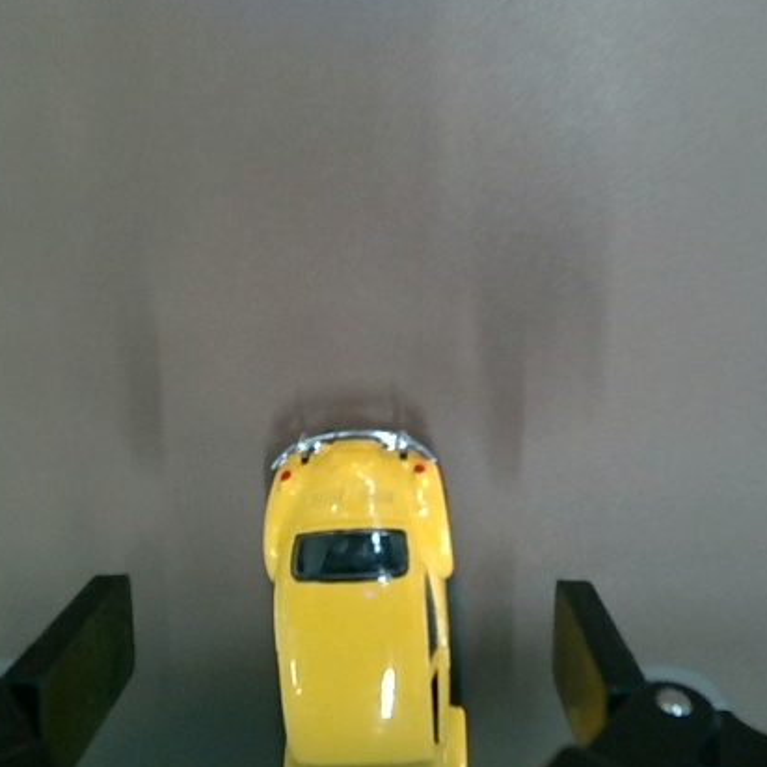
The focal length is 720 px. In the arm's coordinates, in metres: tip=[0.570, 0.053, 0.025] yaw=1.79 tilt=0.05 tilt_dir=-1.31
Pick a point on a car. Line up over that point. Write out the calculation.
Car: pixel (358, 525)
Going straight down, the gripper lands at: (349, 596)
Error right in the image ≈ 0.002 m
Error up in the image ≈ 0.017 m
Image right, in the arm's axes = (cos(yaw), sin(yaw)) = (cos(1.79), sin(1.79)) = (-0.217, 0.976)
Image up, in the arm's axes = (-sin(yaw), cos(yaw)) = (-0.976, -0.217)
Move = error right × image right + error up × image up = 0.002 × (-0.217, 0.976) + 0.017 × (-0.976, -0.217) = (-0.017, -0.002) m
Goal = tip + move = (0.570, 0.053) + (-0.017, -0.002) = (0.553, 0.051) m
Distance to move = √((-0.017)² + (-0.002)²) = 0.017 m
Already lined up (within 0.02 m)? 0.017 < 0.02, so yes
